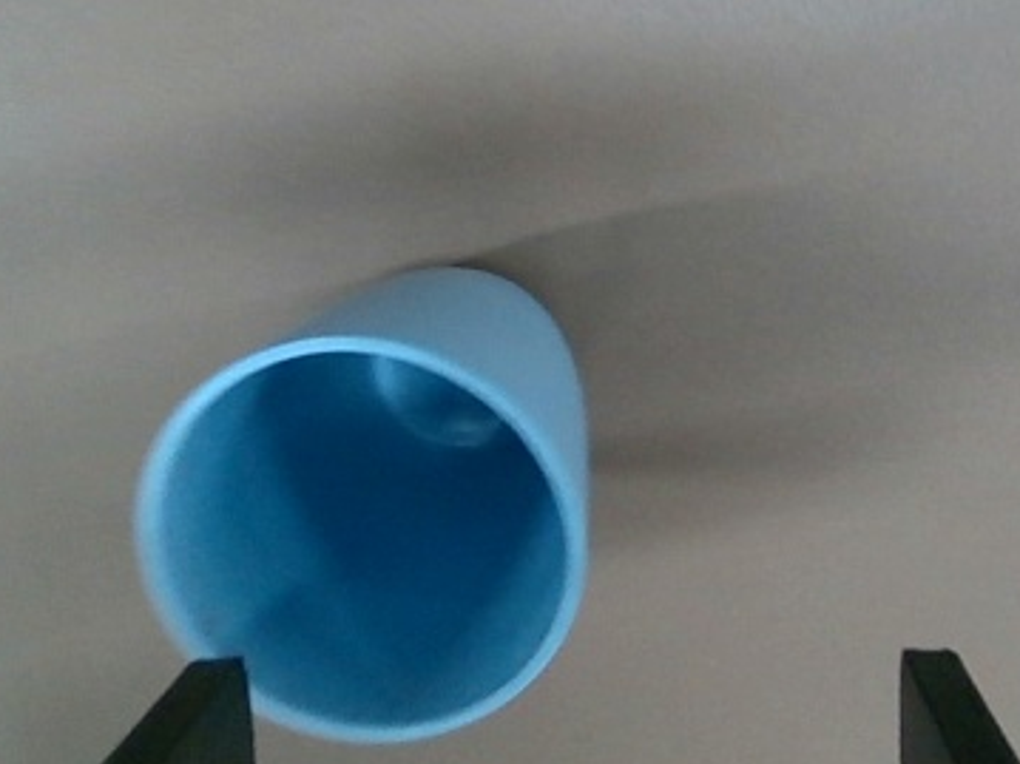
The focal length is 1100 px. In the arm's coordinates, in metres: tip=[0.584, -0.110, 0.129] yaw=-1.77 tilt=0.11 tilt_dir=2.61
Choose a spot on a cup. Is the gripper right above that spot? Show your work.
Cup: at (362, 504)
Going straight down, the gripper lands at: (594, 562)
Gap right in the picture ~ -0.062 m
Gap up in the picture ~ -0.018 m, after correcting for the viewing angle (in raw pixels, the point is above the landing spot)
Picture right, in the arm's axes = (cos(yaw), sin(yaw)) = (cos(-1.77), sin(-1.77)) = (-0.198, -0.980)
Picture up, in the arm's axes = (-sin(yaw), cos(yaw)) = (0.980, -0.198)
Move = gap right * picture right + gap up * picture up = -0.062 * (-0.198, -0.980) + (-0.018) * (0.980, -0.198) = (-0.005, 0.064) m
Goal = tip + move = (0.584, -0.110) + (-0.005, 0.064) = (0.579, -0.046) m
Distance to move = sqrt((-0.005)**2 + 0.064**2) = 0.064 m
Lined up (within 0.02 m)? 0.064 >= 0.02, so no
